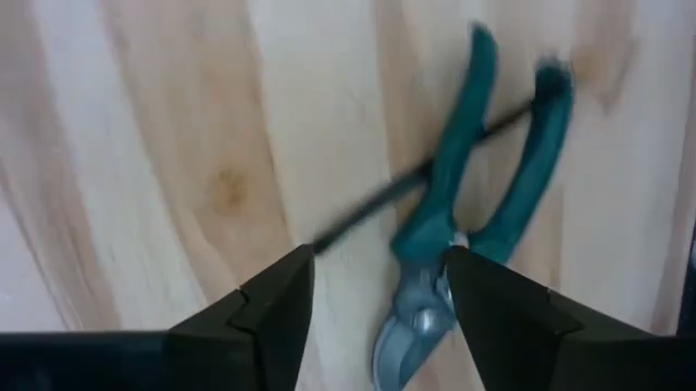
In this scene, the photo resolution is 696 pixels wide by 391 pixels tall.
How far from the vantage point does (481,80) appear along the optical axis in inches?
5.66

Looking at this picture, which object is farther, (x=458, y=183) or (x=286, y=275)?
(x=458, y=183)

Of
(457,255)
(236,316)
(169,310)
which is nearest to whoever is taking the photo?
(236,316)

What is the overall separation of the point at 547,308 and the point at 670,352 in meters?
0.026

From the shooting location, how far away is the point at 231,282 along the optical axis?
14.6 cm

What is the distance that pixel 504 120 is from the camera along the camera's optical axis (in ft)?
0.529

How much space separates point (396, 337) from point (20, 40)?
180mm

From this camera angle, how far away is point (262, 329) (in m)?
0.062

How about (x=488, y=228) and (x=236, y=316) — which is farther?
(x=488, y=228)

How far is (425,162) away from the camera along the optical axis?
156 mm

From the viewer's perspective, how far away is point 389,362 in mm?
172

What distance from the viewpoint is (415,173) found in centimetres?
15.6

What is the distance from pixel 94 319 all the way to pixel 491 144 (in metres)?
0.182

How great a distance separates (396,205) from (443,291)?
0.044m

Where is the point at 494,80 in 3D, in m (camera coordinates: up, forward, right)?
(0.049, 0.145, 0.059)

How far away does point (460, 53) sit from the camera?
0.147 meters

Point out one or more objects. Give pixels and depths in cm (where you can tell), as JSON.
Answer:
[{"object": "dark green pruners", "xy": [436, 227], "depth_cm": 15.3}, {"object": "thin dark cord", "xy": [370, 206]}]

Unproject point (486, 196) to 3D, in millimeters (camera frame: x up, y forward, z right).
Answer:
(1, 170, 66)
